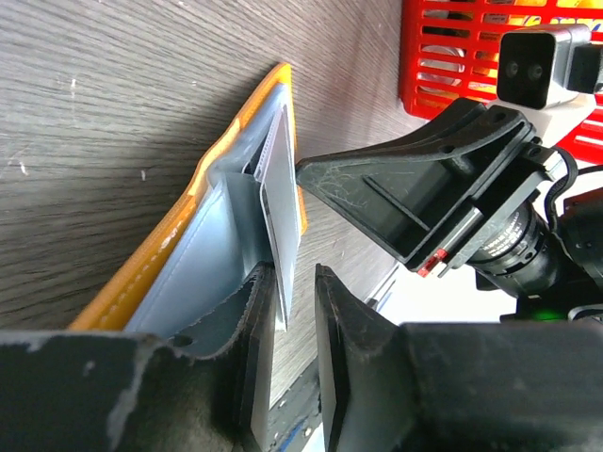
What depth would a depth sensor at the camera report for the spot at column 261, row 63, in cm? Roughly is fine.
16 cm.
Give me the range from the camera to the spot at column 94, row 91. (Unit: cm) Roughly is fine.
9 cm.
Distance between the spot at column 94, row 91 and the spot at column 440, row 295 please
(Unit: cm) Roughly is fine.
72 cm.
